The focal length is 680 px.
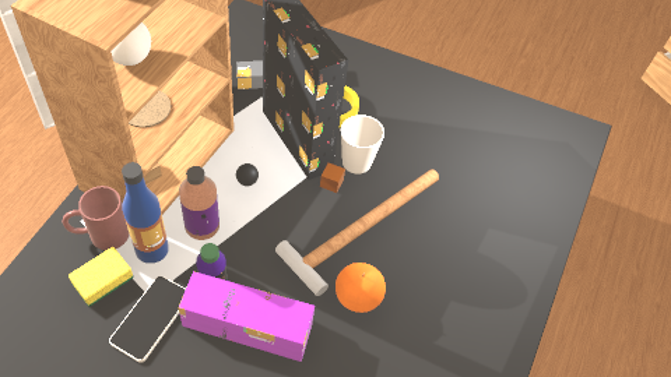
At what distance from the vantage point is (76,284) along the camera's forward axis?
1.087 metres

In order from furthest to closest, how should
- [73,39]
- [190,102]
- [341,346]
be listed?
[190,102] → [341,346] → [73,39]

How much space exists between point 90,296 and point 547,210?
2.705 ft

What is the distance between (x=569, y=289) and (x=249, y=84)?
1227 mm

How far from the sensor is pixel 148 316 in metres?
1.091

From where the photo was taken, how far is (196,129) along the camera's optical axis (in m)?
1.334

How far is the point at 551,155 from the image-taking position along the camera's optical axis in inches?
54.36

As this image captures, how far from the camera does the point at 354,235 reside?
3.966ft

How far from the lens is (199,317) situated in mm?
1050

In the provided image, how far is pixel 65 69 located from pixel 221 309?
431 mm

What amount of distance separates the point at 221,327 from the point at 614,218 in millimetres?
1617

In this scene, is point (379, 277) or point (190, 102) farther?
point (190, 102)

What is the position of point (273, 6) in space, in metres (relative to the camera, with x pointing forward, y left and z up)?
(1.144, 0.106, 0.306)

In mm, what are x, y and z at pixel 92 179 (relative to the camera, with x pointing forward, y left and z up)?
(1168, 431, 17)

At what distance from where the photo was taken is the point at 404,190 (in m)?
1.270

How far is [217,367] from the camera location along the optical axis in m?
1.063
